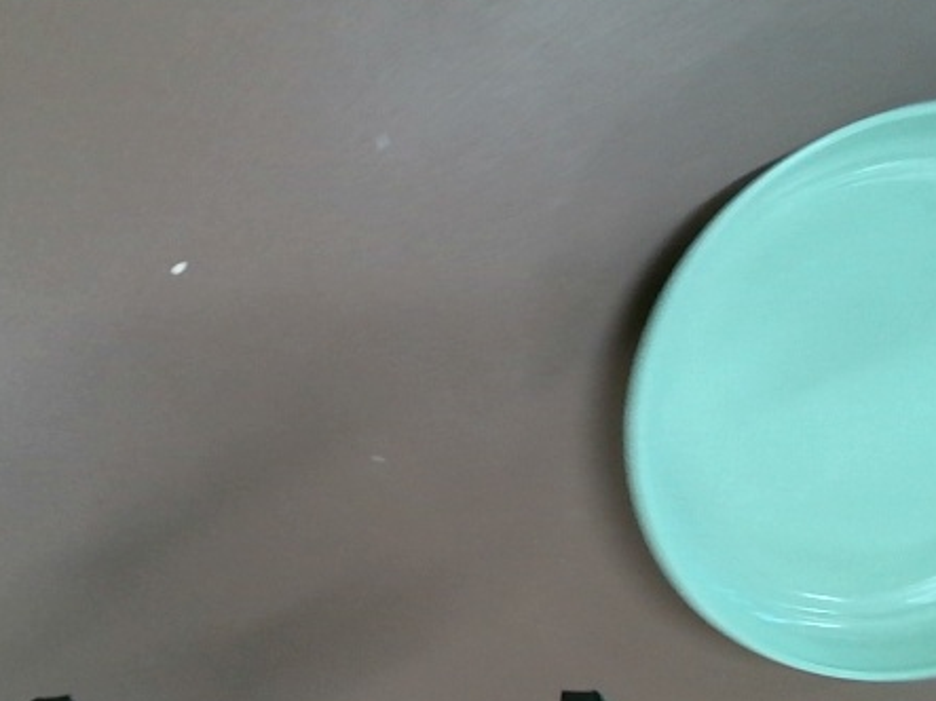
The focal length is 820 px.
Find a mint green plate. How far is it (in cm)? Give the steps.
Pixel: (835, 412)
Edges: (834, 134), (834, 674)
Size in the image = 674 - 134 = 540 px
Actual size ≈ 18.9 cm
Depth = focal length * actual size / size in the image = 820 * 18.9 / 540 = 28.7 cm
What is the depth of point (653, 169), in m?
0.28
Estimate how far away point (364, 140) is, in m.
0.28
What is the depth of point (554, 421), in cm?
29.7
